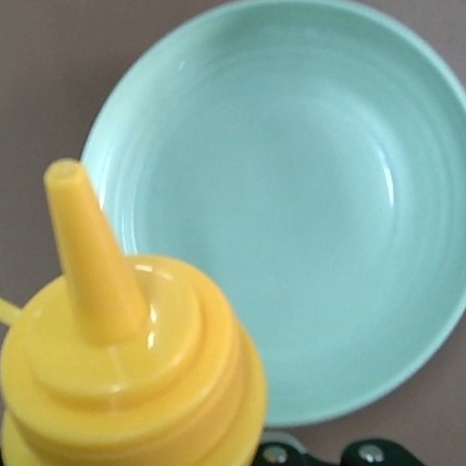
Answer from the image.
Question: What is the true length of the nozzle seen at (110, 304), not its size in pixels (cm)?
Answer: 2.9 centimetres

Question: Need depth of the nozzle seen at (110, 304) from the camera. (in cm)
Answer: 9.2 centimetres

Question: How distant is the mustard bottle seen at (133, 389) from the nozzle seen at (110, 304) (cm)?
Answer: 1.4 centimetres

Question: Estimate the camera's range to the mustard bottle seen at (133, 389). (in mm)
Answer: 88 millimetres

